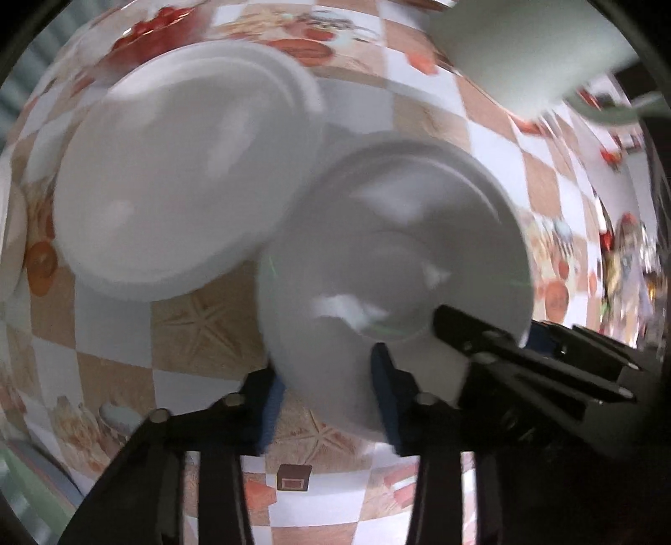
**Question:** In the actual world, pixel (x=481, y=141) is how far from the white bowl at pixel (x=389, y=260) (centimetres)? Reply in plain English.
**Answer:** approx 16.1 cm

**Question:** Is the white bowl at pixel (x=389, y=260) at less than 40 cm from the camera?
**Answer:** Yes.

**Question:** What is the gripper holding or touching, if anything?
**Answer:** Possibly the rim of a white bowl

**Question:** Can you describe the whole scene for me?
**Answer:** A black gripper reaches in from the bottom and right towards white dishes on a table covered with a brown and white checked cloth printed with starfish and other pictures. A pale greenish container stands at the top right, and something red sits in a clear dish at the top left. Some shiny, crinkled items are on the right side.

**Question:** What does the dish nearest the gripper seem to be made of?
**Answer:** It looks like smooth, slightly shiny white plastic or ceramic.

